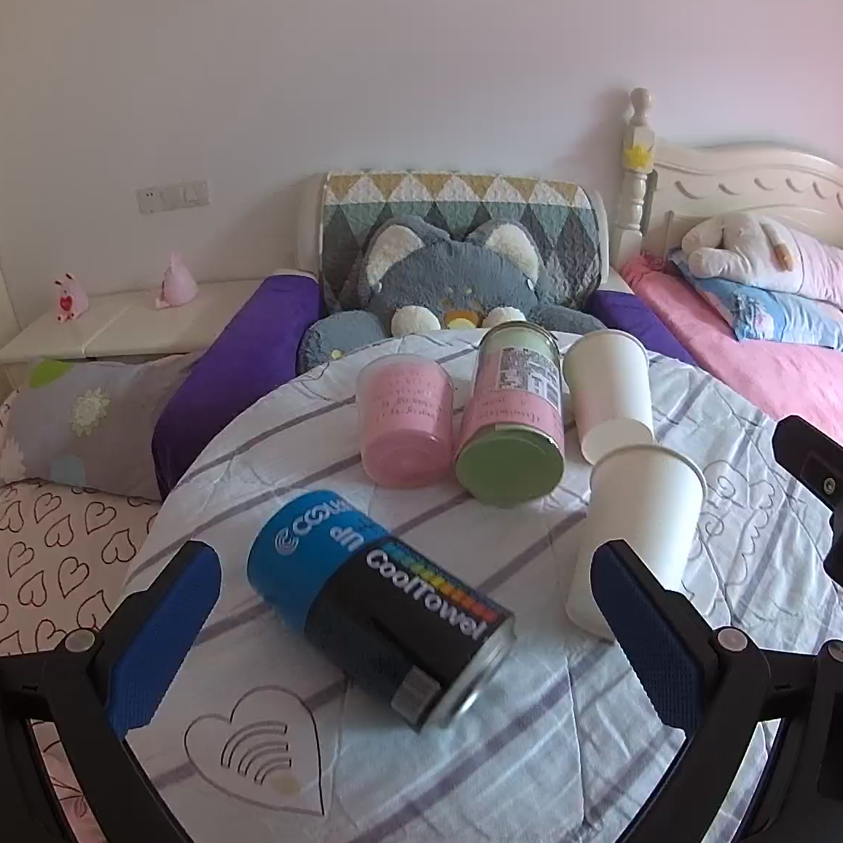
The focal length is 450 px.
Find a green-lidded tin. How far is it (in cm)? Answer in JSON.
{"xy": [511, 459], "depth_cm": 25.1}
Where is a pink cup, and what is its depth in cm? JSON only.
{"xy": [402, 393], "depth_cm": 27.6}
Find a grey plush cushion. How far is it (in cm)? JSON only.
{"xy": [82, 423], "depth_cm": 80.9}
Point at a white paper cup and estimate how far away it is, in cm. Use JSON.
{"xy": [645, 489], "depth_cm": 20.1}
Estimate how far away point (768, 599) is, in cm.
19.2
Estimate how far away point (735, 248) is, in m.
0.859
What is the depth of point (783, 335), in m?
0.786
